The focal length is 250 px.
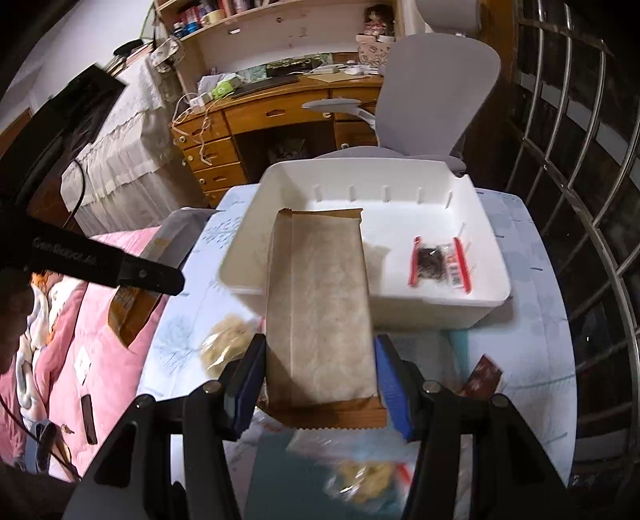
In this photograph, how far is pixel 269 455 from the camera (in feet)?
0.685

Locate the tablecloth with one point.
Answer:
[532, 360]

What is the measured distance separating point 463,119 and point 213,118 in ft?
3.317

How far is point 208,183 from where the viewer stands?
1.222m

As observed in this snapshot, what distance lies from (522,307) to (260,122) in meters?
1.117

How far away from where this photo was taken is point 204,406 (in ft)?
0.199

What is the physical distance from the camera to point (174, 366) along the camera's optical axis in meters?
0.280

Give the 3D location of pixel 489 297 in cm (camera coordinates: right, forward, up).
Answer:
(18.0, 21.7, -2.4)

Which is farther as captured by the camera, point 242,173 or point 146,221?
point 146,221

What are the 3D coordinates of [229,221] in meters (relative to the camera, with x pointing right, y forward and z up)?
(-0.169, 0.427, 0.099)

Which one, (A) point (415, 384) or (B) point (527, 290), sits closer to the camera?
(A) point (415, 384)

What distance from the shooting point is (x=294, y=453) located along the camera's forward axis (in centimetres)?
20.9

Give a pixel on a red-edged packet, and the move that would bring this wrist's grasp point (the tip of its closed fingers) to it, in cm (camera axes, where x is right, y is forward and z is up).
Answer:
[438, 261], offset (15.8, 17.8, 5.5)

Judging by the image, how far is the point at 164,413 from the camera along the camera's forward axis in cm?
6.1

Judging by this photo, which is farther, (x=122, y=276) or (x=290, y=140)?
(x=290, y=140)

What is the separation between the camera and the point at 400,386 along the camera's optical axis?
76 millimetres

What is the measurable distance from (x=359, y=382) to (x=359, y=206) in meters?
0.340

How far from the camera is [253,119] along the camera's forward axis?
89.7 centimetres

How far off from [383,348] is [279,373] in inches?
1.81

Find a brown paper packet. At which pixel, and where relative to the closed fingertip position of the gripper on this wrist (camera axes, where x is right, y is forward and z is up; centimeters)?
[320,304], offset (-0.1, -1.4, 2.3)
